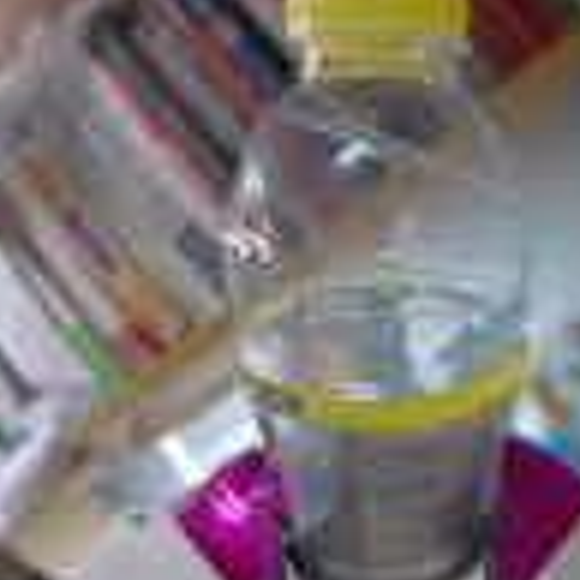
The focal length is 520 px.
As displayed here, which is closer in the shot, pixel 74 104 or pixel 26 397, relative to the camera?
pixel 74 104

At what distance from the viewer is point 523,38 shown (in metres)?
0.294

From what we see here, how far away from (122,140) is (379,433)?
0.388m

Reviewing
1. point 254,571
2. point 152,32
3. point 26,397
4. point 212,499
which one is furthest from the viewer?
point 26,397

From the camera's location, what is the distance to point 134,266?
1.381 ft

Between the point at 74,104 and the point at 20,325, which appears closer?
the point at 74,104

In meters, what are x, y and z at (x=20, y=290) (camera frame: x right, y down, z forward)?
(-0.293, 0.009, 0.511)

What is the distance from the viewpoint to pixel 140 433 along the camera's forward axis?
0.499 m

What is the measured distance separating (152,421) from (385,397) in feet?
1.486

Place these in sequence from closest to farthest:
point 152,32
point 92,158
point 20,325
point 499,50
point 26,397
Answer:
1. point 499,50
2. point 152,32
3. point 92,158
4. point 20,325
5. point 26,397

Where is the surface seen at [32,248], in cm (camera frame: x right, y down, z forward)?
(-24.2, -3.1, 44.3)

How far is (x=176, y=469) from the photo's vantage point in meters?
0.829

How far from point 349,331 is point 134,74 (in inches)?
14.98

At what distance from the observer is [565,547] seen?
7.7 centimetres

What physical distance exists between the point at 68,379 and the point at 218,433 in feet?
1.235

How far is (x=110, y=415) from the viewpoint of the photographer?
0.405 meters

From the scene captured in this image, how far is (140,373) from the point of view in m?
0.382

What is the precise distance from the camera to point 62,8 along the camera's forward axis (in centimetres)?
41.6

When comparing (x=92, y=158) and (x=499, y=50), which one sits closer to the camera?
(x=499, y=50)

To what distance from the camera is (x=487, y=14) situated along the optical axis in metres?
0.297

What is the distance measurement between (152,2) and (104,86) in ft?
0.269

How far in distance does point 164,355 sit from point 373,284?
0.315 metres

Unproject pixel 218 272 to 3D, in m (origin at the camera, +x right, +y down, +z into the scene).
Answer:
(-0.057, -0.013, 0.408)
